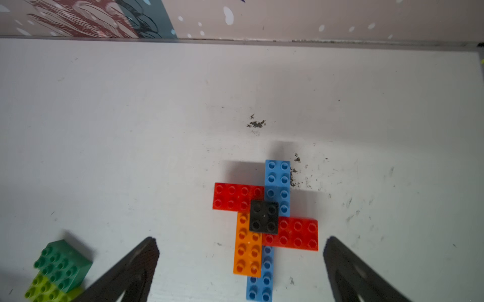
How far left or right of the fingertips is the pinwheel? 3.0 cm to the right
The black cap left of the gripper? Write 1 for yes and 0 for no. 0
Does the TCP fall short of the pinwheel after 14 cm along its heading? Write 1 for yes and 0 for no. 0
